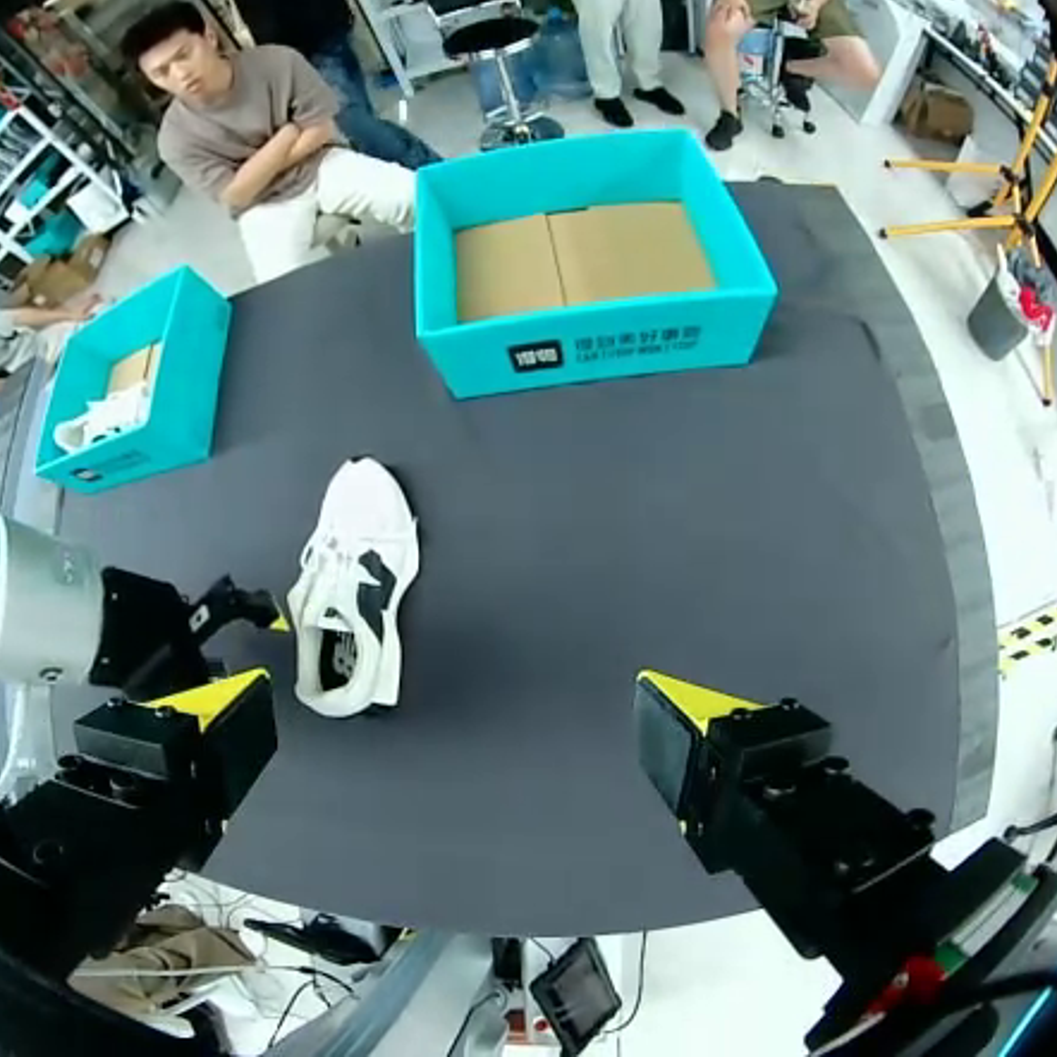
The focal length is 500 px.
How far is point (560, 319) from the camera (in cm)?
45.7
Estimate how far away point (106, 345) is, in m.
0.807
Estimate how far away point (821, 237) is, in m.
0.524
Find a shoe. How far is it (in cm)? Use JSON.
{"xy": [352, 582], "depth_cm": 49.7}
